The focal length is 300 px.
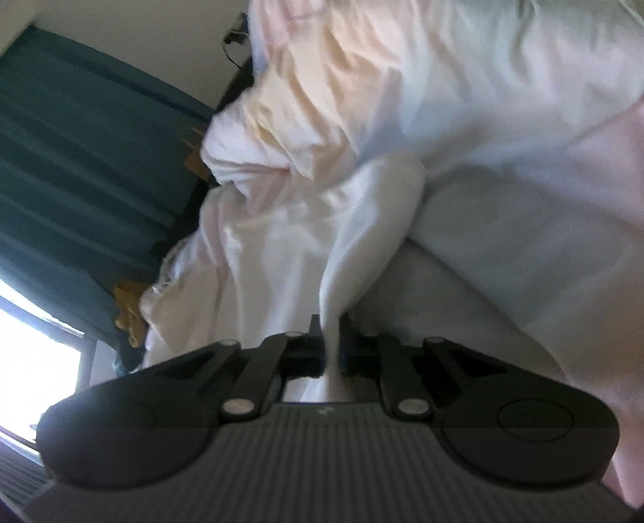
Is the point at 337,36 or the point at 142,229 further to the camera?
the point at 142,229

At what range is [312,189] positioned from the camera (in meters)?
0.256

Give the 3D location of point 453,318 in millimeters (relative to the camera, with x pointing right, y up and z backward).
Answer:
(53, -29, -120)

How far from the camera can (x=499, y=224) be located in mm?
117

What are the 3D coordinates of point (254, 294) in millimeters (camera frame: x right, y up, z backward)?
(-58, -33, -226)

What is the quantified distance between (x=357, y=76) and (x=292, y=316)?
7.02 inches

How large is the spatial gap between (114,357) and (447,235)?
164.9 cm

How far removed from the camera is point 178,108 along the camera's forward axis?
1467mm

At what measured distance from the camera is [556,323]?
0.081 meters

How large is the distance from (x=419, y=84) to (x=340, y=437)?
0.193 meters

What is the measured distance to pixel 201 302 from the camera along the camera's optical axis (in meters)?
0.285

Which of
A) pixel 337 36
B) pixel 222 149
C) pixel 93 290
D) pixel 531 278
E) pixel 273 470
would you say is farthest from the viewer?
pixel 93 290

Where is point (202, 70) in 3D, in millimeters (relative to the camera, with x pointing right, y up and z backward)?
(-672, 962, -1281)

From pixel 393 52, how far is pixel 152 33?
1618 mm

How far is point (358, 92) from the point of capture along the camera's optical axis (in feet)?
0.670

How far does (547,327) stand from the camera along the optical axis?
84mm

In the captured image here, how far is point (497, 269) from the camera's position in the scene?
4.34 inches

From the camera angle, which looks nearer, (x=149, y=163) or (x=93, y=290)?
(x=93, y=290)

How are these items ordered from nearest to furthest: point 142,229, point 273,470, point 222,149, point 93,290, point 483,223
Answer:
point 273,470 < point 483,223 < point 222,149 < point 93,290 < point 142,229

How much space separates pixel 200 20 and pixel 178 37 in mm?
186

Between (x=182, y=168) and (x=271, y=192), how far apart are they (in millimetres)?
1394

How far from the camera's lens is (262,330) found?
20.8cm

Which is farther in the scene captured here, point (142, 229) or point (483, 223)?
point (142, 229)
